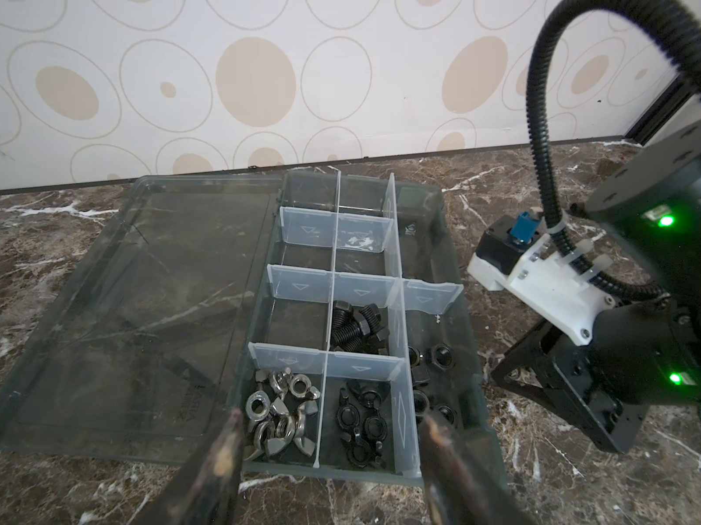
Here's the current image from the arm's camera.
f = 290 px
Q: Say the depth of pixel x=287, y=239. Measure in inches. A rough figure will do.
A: 14in
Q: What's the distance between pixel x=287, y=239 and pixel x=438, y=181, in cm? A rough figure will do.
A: 26cm
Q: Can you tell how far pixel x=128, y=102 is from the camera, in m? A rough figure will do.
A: 0.36m
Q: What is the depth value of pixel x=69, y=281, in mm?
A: 290mm
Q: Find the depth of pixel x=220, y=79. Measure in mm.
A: 373mm
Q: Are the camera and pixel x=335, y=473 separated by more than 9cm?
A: yes
